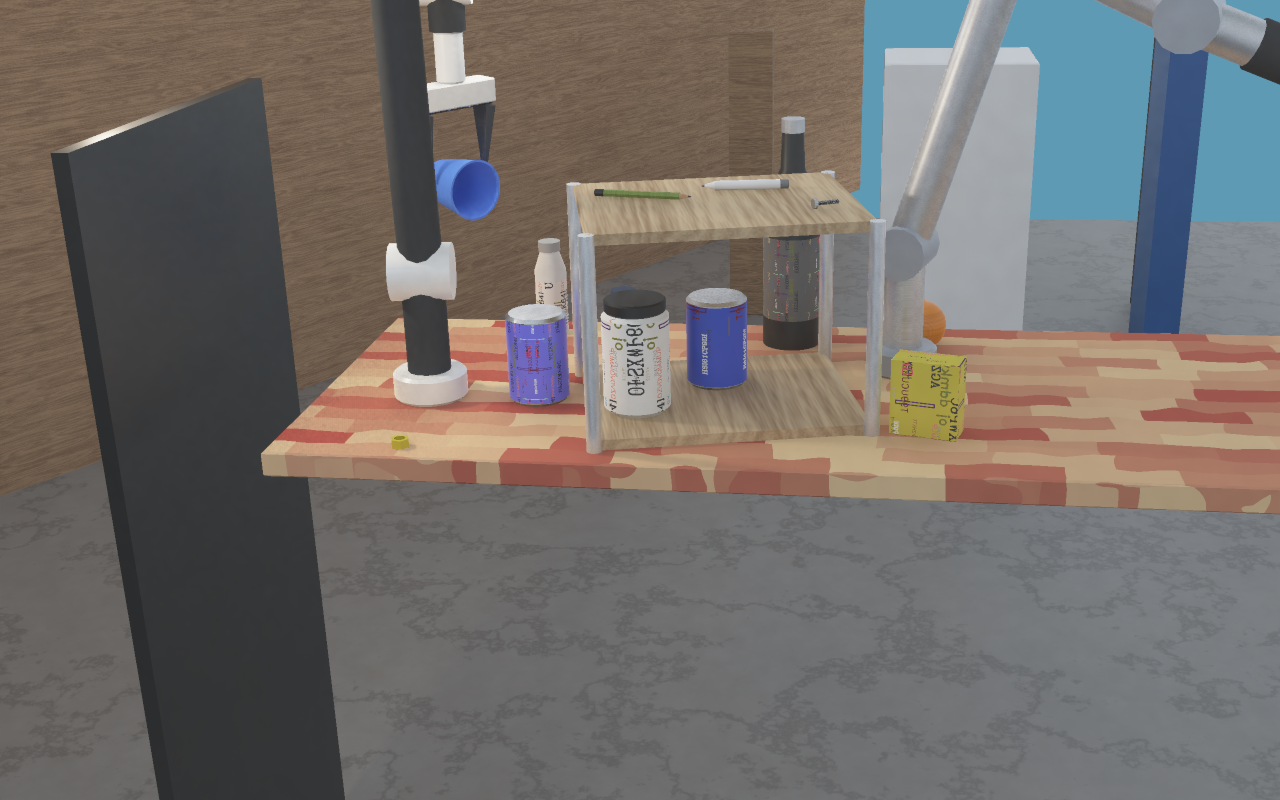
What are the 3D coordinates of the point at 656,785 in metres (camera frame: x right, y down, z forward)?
(0.028, 0.664, 2.551)

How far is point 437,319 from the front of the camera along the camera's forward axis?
179.0 centimetres

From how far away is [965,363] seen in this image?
1.651 m

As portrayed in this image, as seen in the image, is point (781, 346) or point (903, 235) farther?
point (781, 346)

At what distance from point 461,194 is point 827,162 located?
14.844ft

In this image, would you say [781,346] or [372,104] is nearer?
[781,346]

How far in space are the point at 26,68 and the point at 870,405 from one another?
9.012 feet

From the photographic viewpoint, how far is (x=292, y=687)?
7.372 ft

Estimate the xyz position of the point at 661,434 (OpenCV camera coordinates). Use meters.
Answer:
(0.024, 0.039, 1.669)

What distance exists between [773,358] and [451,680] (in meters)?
1.277

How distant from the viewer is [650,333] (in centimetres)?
167.9

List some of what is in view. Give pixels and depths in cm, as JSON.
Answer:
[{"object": "jar", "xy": [636, 353], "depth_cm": 168.3}, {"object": "cup", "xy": [467, 187], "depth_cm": 222.8}]

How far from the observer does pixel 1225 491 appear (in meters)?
1.526

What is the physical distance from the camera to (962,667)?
9.463 ft

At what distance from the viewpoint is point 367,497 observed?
3722 millimetres

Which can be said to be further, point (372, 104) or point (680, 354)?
point (372, 104)

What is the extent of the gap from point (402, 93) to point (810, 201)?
0.477 meters

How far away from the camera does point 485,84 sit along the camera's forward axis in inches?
84.69
